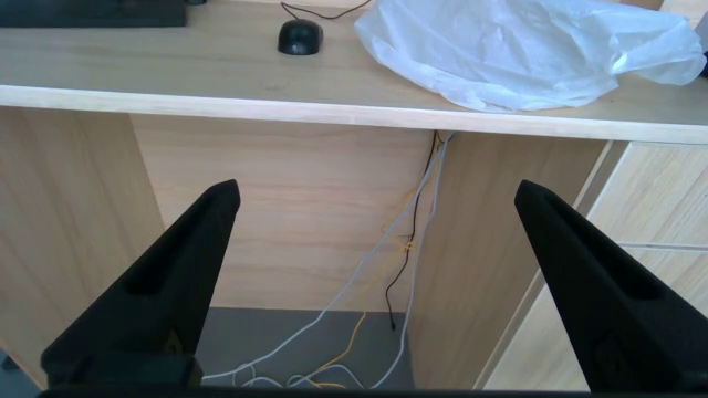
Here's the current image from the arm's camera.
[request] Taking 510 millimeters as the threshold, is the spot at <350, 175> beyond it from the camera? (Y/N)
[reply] Y
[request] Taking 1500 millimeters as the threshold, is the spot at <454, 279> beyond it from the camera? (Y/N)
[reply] N
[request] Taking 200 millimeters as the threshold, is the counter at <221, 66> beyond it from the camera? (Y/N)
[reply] Y
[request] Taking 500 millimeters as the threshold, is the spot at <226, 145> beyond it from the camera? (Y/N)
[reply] Y
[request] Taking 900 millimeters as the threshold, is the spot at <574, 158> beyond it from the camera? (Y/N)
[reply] N
